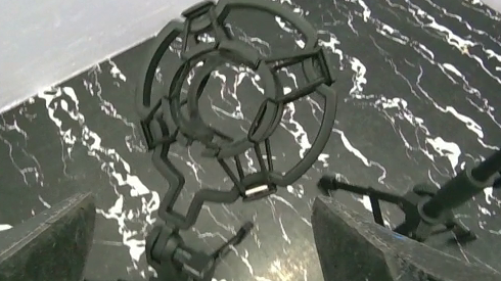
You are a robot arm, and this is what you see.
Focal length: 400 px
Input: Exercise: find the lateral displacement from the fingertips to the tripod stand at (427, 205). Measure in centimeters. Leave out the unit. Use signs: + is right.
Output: 17.6
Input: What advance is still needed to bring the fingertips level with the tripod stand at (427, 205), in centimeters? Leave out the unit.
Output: 9.0
